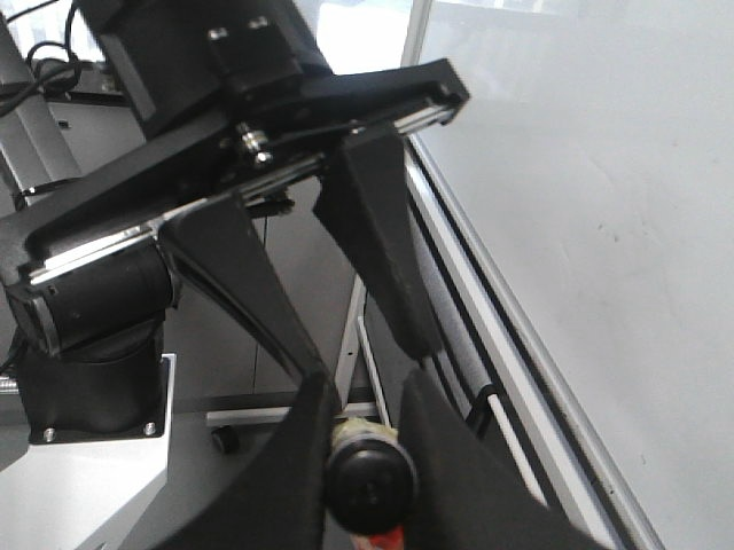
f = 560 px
Seen from the camera, which is farther off, the spot at pixel (307, 160) or the spot at pixel (266, 46)? Answer: the spot at pixel (307, 160)
how far is the spot at pixel (71, 411) from the spot at pixel (307, 160) in real life
(in cm) Answer: 31.4 cm
Determine whether the spot at pixel (204, 77) or the spot at pixel (538, 367) is closer to the camera. Answer: the spot at pixel (204, 77)
distance the spot at pixel (266, 46) and the spot at pixel (151, 95)
(in cm) Answer: 3.6 cm
